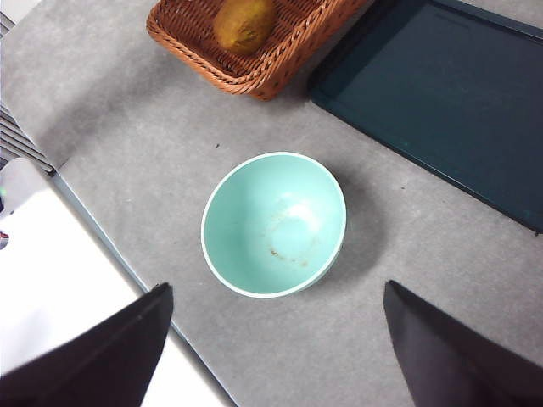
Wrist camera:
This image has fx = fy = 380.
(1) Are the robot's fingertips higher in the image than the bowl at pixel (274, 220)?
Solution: no
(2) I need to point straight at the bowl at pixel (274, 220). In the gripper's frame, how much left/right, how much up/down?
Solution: 0.4cm left; 7.3cm down
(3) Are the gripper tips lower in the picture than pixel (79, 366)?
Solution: no
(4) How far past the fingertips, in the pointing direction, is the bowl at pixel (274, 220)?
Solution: 22.2cm
